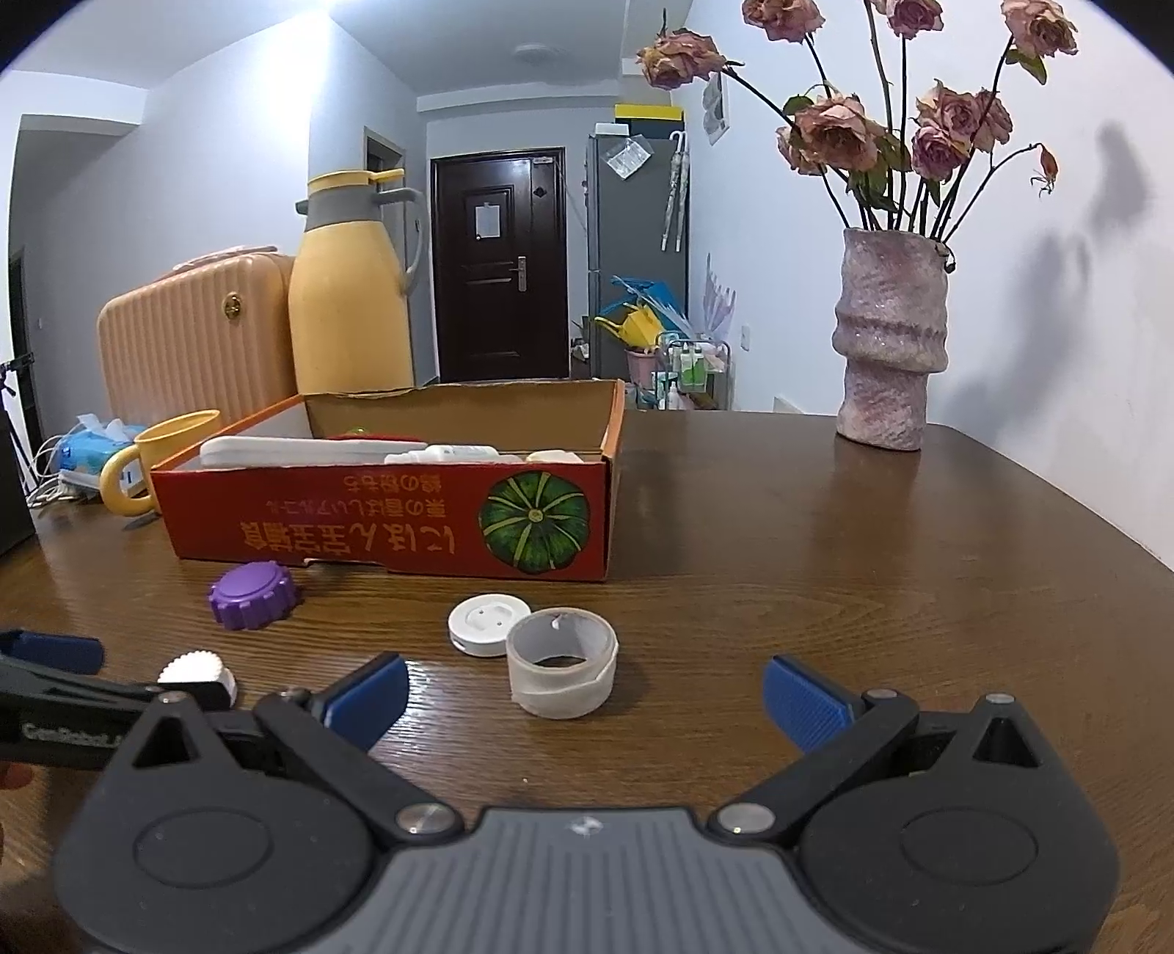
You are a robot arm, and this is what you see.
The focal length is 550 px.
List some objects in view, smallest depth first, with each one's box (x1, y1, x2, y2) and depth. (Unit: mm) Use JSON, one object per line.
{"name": "white bottle cap", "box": [157, 651, 237, 705], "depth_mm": 199}
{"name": "white tape roll", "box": [506, 608, 619, 719], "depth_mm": 201}
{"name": "white round button", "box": [448, 594, 531, 658], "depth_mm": 250}
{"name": "purple bottle cap", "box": [208, 561, 298, 630], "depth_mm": 255}
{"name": "red cardboard box", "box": [153, 381, 624, 581], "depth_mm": 285}
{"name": "pink dried rose", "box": [794, 94, 886, 172], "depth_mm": 309}
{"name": "pink dried rose", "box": [912, 125, 966, 182], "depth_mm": 324}
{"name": "yellow mug", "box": [100, 410, 222, 517], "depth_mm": 369}
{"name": "pink flower vase", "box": [833, 229, 948, 451], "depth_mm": 472}
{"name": "beige suitcase", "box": [98, 248, 296, 426], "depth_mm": 483}
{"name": "yellow thermos jug", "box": [289, 170, 426, 394], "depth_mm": 490}
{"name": "pink dried rose", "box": [776, 126, 825, 176], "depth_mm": 490}
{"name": "gray refrigerator", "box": [587, 136, 689, 380], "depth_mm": 2651}

